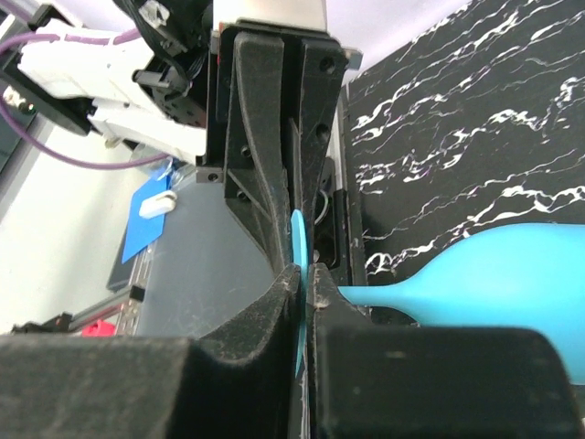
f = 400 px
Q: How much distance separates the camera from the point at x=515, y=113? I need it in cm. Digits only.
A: 43.4
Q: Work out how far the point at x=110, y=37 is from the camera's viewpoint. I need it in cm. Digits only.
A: 38.3
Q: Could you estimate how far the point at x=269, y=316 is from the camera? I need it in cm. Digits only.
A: 9.0
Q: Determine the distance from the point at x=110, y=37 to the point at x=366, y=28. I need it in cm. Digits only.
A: 42.8
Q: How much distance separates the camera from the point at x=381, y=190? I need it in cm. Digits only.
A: 52.3
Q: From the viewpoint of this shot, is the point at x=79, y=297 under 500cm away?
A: yes
